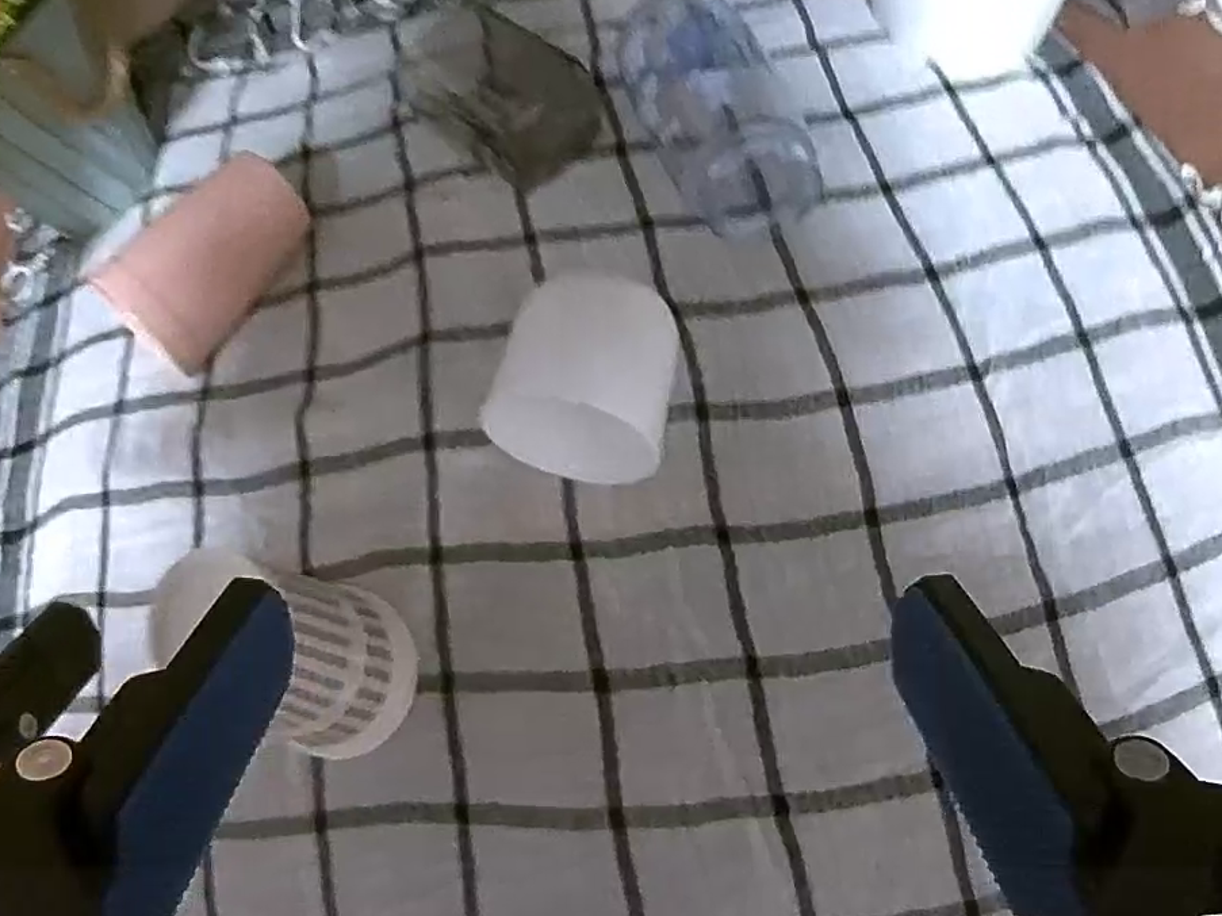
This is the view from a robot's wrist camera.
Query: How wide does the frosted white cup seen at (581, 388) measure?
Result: 6.3 cm
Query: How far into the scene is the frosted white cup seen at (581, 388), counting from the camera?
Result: 28.6 cm
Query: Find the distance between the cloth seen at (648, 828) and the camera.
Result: 26.5 cm
